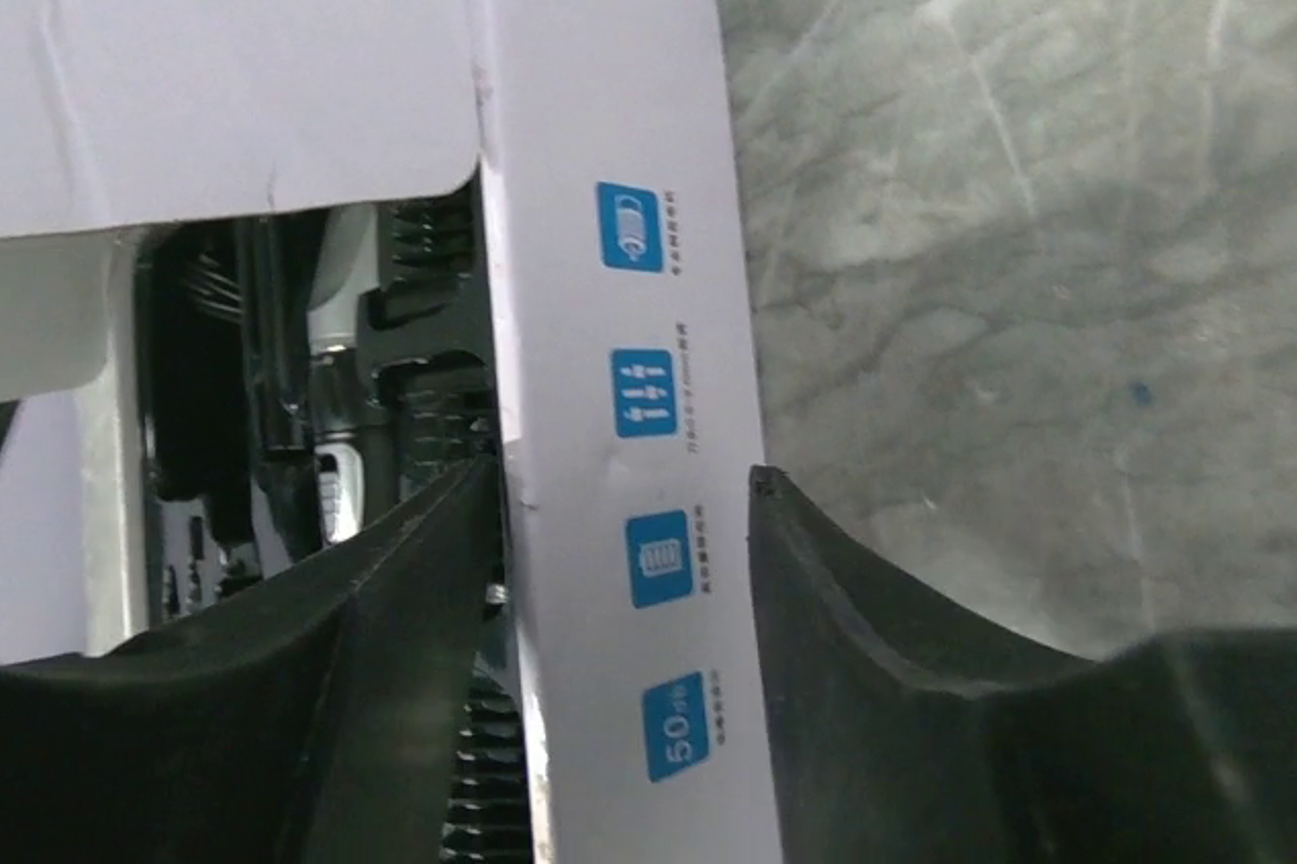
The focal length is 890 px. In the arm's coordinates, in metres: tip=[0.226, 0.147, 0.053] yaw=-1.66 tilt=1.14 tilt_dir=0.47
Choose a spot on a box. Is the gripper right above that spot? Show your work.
Box: pixel (84, 66)
Going straight down, the gripper lands at: (617, 480)
Error right in the picture: about -0.008 m
Error up in the picture: about 0.056 m
Picture right, in the arm's axes = (cos(yaw), sin(yaw)) = (cos(-1.66), sin(-1.66)) = (-0.089, -0.996)
Picture up, in the arm's axes = (-sin(yaw), cos(yaw)) = (0.996, -0.089)
Move = error right * picture right + error up * picture up = -0.008 * (-0.089, -0.996) + 0.056 * (0.996, -0.089) = (0.056, 0.003) m
Goal = tip + move = (0.226, 0.147) + (0.056, 0.003) = (0.282, 0.150) m
Distance to move = sqrt(0.056^2 + 0.003^2) = 0.056 m
Lined up (within 0.02 m)? 0.056 >= 0.02, so no
